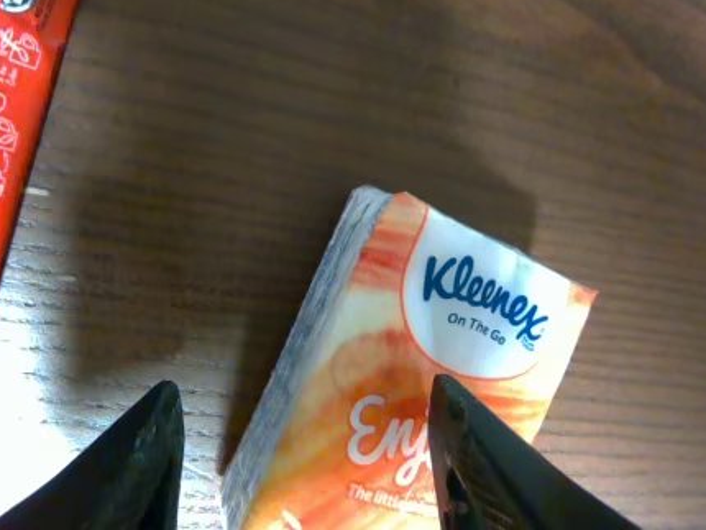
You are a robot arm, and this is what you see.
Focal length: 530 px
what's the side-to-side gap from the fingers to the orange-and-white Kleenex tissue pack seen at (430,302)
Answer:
right 0.9 inches
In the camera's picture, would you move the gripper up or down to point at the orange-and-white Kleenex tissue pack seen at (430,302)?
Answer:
up
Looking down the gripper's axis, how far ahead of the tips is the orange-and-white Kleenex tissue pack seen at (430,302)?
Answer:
0.3 inches
